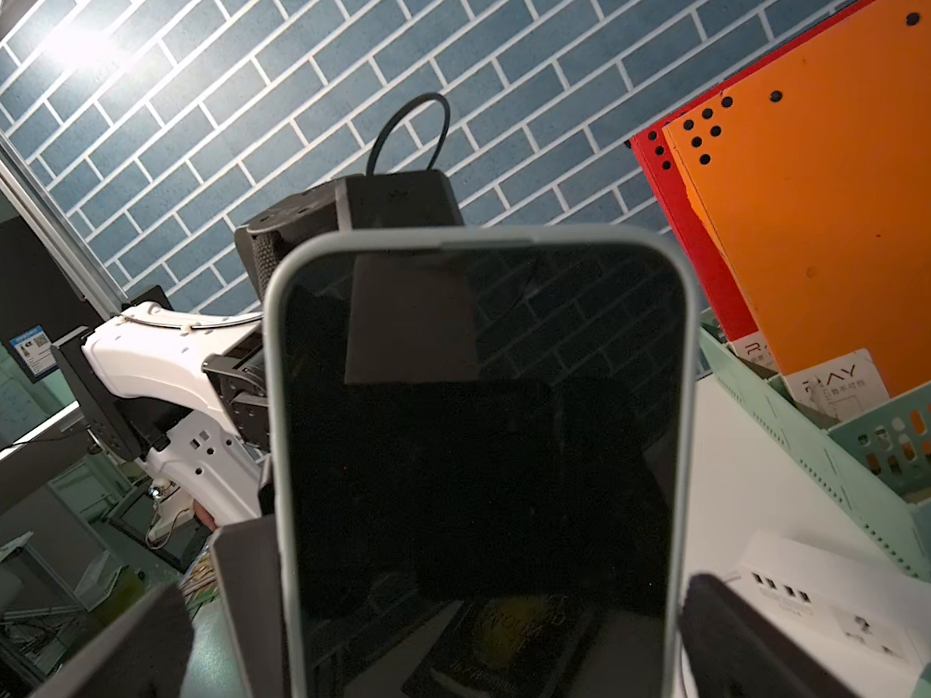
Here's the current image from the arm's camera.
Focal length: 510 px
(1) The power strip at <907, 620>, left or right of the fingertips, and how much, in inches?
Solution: right: 11 inches
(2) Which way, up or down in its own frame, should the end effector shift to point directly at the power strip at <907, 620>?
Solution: down
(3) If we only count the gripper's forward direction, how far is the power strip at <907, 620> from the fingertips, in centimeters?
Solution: ~12 centimeters
